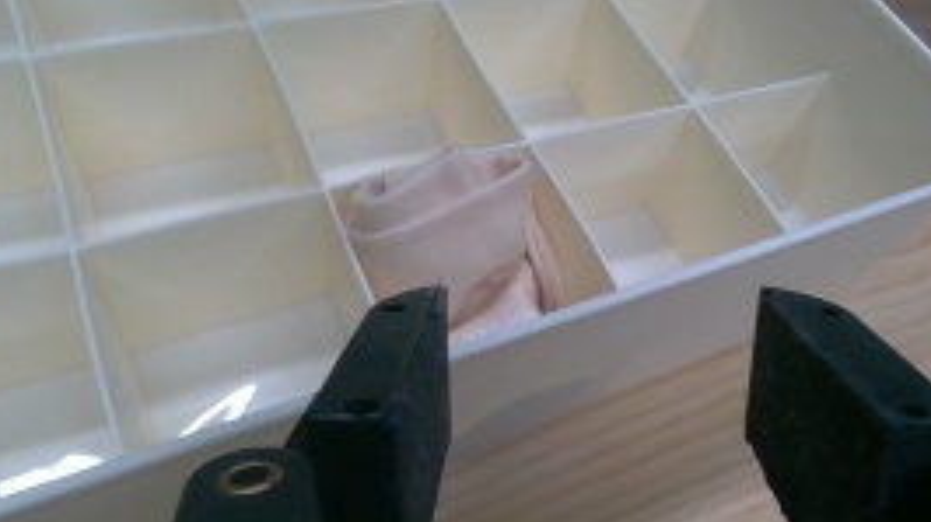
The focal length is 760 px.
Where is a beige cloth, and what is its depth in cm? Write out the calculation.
Position in the image: (442, 225)
Opposite edges: (366, 271), (533, 220)
Apparent size = √((533 − 366)² + (271 − 220)²) = 175 px
True size ≈ 4.5 cm
Distance from the camera = focal length × true size / apparent size = 760 × 4.5 / 175 = 19.5 cm
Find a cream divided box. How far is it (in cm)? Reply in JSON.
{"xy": [113, 68], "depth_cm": 20.4}
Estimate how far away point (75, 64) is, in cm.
19.8
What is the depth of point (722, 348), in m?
0.24
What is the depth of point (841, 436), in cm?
7.9
